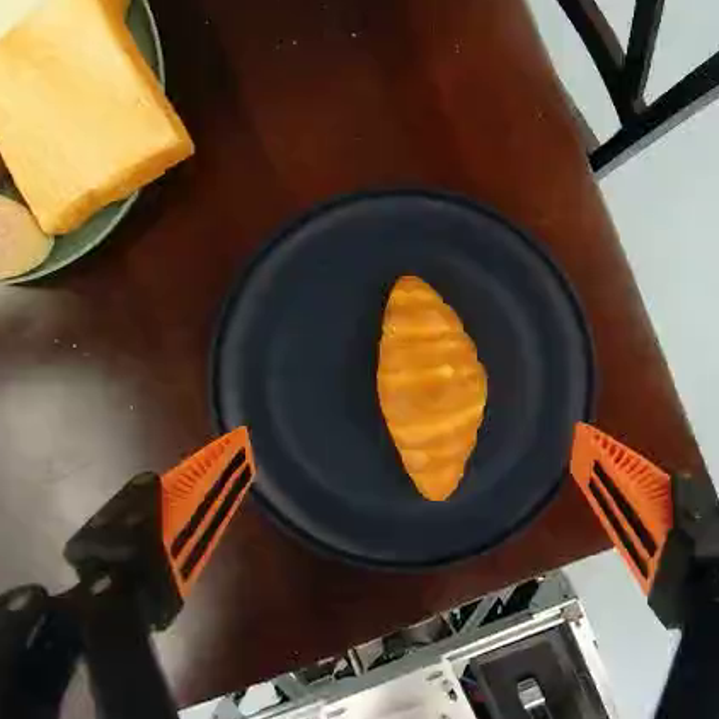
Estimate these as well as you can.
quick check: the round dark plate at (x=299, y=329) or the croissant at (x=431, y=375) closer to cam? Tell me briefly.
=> The croissant is nearer.
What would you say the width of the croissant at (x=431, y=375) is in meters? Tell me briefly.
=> Close to 0.067 m.
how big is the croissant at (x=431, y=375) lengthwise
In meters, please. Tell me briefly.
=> It's about 0.136 m long.
